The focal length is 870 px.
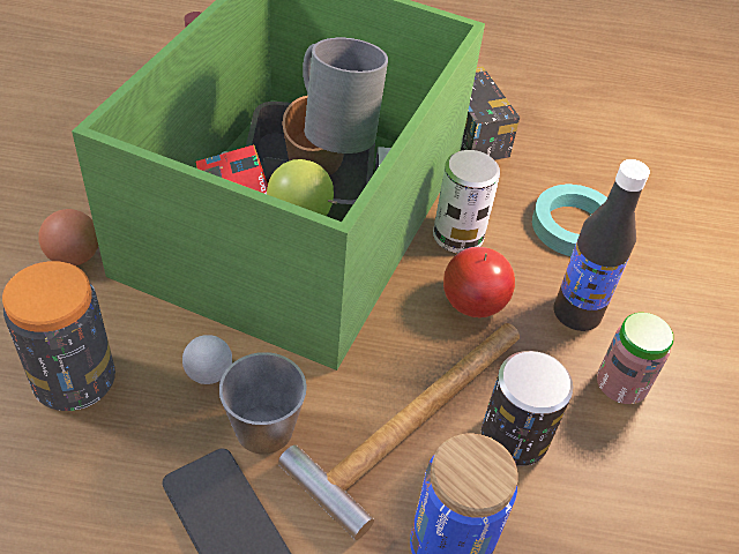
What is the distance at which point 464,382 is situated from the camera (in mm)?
949

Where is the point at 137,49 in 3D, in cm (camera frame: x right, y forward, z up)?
(-35.1, 133.4, 34.6)

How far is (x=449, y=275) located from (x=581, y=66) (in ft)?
1.89

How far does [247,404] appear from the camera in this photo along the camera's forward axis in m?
0.92

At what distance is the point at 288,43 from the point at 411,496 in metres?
0.64

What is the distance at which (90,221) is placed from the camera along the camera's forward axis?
102.0cm

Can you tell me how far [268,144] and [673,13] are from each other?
801mm

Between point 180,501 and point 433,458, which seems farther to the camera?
point 180,501

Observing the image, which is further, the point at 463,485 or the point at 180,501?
the point at 180,501

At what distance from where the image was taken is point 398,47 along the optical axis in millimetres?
1118

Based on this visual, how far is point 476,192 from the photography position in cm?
101.6

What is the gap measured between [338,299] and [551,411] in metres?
0.24

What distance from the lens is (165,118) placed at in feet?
3.31

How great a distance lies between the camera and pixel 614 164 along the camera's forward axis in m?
1.24

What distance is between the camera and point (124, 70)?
129.6 cm

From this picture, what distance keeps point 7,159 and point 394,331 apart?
56.5 cm

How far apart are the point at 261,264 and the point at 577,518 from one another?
411mm

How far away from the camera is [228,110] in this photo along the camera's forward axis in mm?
1154

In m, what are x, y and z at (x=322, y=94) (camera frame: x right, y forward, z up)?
(-0.052, 0.975, 0.204)

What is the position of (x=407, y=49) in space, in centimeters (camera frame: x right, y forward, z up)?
(4.8, 111.4, 29.2)
